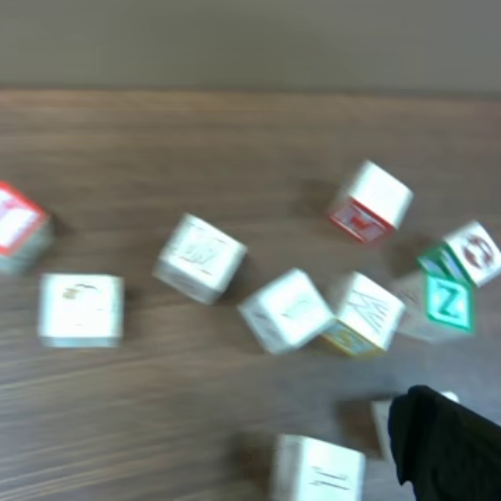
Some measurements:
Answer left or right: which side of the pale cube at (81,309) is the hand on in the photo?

right

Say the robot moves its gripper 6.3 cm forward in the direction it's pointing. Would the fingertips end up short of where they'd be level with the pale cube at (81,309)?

yes

